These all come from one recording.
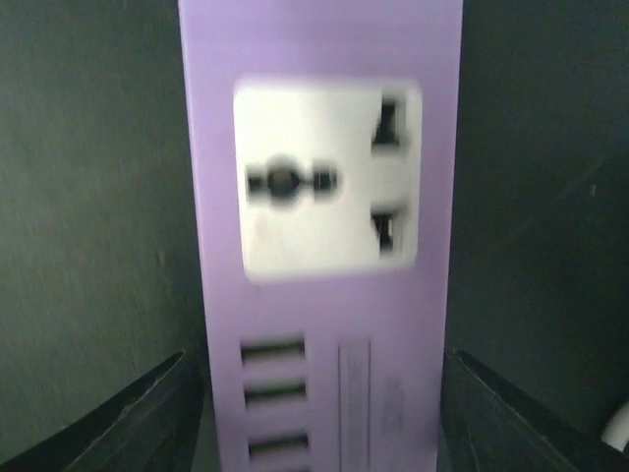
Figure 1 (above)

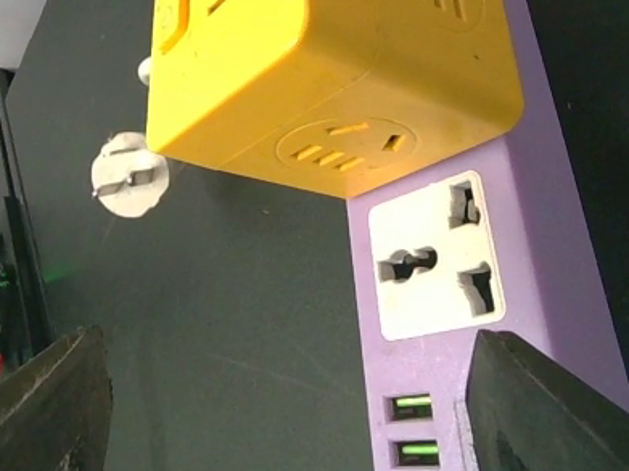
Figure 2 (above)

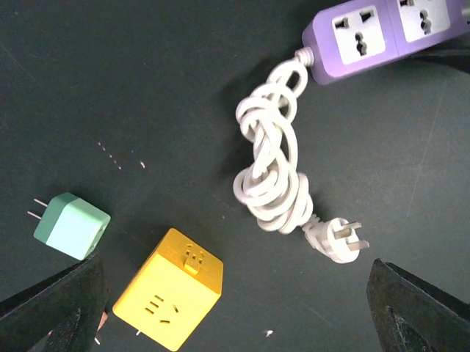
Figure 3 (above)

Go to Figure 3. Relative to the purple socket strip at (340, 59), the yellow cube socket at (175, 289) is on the left in the image.
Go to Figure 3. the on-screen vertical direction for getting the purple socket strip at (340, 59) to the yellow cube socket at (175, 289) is down
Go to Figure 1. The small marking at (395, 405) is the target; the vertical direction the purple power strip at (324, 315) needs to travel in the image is down.
